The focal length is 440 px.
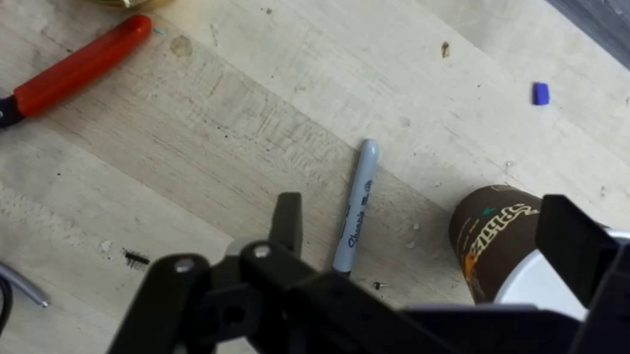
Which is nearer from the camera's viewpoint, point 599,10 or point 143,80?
point 143,80

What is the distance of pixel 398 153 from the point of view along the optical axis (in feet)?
0.901

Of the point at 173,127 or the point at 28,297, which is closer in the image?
the point at 173,127

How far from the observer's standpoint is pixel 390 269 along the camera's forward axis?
0.296 metres

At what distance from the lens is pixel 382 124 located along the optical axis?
0.270 m

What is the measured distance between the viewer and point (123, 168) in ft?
0.907

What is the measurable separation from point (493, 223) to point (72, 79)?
0.798 ft

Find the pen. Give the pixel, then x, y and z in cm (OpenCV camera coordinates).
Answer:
(356,210), at (2.6, 2.1, 27.3)

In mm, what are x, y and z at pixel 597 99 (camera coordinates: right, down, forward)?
(179, -49, 268)

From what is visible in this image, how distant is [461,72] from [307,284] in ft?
0.691

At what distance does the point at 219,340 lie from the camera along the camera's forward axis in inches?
4.63

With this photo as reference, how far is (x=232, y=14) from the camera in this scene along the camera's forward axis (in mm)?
255

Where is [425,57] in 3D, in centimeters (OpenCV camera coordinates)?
(6.7, -7.3, 26.1)

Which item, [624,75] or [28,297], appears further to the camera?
[28,297]

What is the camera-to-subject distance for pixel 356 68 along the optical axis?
263 millimetres

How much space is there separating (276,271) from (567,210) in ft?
0.316

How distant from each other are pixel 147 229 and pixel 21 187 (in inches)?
3.06

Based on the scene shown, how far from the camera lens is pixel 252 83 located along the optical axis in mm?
264
